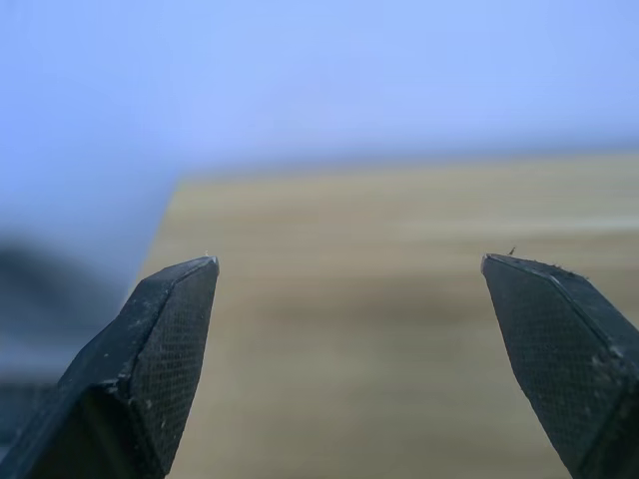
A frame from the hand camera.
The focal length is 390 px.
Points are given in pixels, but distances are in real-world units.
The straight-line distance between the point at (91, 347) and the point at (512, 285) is nine centimetres.
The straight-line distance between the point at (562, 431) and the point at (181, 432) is seven centimetres.
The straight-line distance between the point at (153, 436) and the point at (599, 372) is seven centimetres.
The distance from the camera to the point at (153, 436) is six centimetres.
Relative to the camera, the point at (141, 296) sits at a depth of seven centimetres.
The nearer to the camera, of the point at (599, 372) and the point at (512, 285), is the point at (599, 372).
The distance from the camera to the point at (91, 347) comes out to six centimetres.
